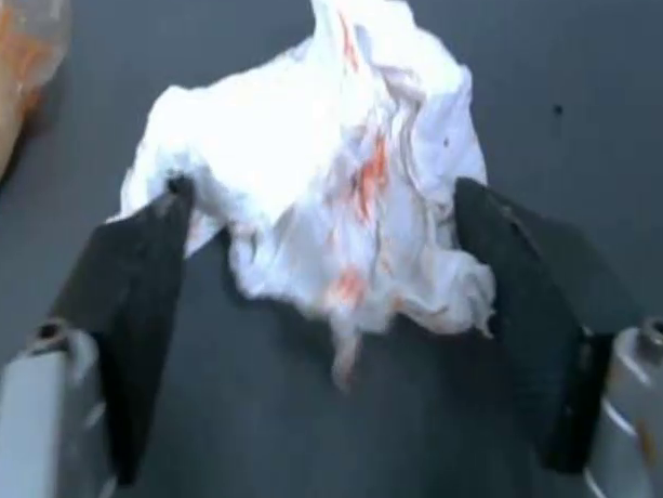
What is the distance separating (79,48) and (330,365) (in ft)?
0.35

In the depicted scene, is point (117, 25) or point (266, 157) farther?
point (117, 25)

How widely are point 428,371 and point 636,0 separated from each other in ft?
0.45

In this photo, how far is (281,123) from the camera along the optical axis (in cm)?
12.0

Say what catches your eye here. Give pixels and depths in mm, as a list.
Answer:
- crumpled white tissue (331, 185): 117 mm

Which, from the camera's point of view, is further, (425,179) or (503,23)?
(503,23)

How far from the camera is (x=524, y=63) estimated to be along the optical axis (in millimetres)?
165

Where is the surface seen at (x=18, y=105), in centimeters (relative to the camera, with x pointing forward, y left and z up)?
(12.3, 7.7, 2.7)

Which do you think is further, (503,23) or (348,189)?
(503,23)

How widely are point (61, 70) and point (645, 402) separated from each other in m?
0.15

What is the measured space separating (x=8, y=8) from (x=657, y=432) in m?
0.13

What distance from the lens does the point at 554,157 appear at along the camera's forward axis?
14.7 centimetres

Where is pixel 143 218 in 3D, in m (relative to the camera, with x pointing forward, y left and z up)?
(0.102, 0.038, 0.005)

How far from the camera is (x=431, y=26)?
169 mm

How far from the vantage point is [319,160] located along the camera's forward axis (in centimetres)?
11.7

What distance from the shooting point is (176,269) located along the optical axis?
11.2cm

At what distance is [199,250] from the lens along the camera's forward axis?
0.405ft

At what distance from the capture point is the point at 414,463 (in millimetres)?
107
